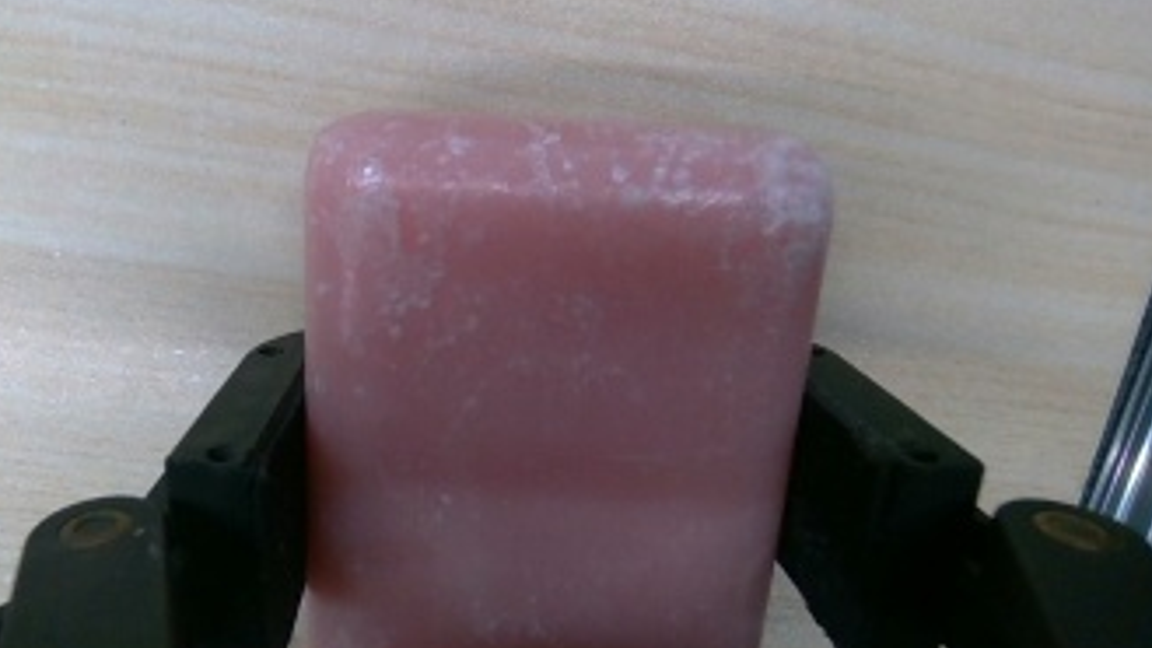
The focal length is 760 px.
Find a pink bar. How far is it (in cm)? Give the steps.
Pixel: (565, 267)
Edge pixels: (313, 434), (789, 434)
Apparent span = 789 − 313 = 476 px
Actual span ≈ 4.8 cm
Distance from the camera = focal length × actual span / apparent span = 760 × 4.8 / 476 = 7.7 cm
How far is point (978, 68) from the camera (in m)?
0.095
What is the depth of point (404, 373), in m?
0.074
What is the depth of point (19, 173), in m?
0.101
